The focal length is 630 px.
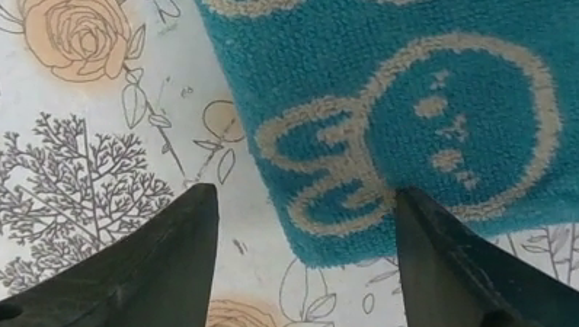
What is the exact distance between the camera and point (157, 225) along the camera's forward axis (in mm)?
115

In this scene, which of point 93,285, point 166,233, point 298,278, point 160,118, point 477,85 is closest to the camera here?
point 93,285

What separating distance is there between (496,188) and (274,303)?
77 millimetres

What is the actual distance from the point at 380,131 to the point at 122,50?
66 mm

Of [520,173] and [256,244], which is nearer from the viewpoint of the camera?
[520,173]

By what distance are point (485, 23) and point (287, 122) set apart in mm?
48

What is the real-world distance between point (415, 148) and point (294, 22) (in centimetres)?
4.1

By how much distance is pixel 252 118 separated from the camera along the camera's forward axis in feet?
0.461

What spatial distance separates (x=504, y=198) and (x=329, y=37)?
0.192 ft

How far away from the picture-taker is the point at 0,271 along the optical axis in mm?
188

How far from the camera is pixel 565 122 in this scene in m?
0.141

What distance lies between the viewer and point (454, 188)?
149mm

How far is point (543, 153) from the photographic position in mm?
145

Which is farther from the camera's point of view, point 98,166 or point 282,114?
point 98,166

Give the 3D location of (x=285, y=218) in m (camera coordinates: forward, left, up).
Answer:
(0.155, 0.001, -0.013)

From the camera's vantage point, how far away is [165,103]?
0.162 meters

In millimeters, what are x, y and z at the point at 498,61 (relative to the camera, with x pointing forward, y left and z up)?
(135, -45, 22)

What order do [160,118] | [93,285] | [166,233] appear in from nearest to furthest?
[93,285] → [166,233] → [160,118]

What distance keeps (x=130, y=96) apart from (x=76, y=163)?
25mm

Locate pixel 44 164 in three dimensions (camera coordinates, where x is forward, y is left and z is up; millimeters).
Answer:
(171, 65, 0)

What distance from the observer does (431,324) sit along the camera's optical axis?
0.347ft

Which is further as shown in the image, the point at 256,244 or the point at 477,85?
the point at 256,244

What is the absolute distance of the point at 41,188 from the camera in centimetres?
17.4
